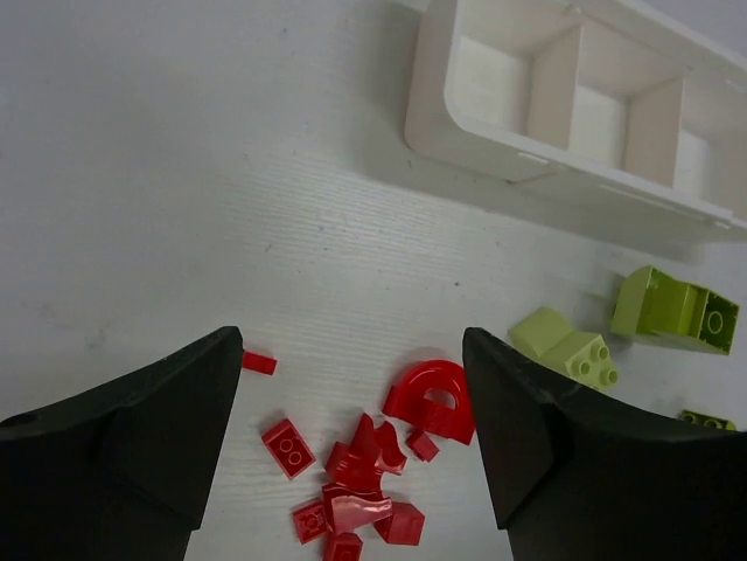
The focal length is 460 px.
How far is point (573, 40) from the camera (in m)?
0.25
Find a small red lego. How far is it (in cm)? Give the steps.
Pixel: (284, 441)
Edges: (274, 458), (301, 439)
Apparent span = √((301 - 274)² + (458 - 439)²) = 33 px
Actual span ≈ 1.6 cm
Depth = focal length · actual span / apparent span = 460 · 1.6 / 33 = 22.3 cm
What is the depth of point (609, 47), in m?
0.26
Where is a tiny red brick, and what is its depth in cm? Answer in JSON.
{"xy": [252, 361], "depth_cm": 21.4}
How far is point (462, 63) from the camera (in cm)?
26.4
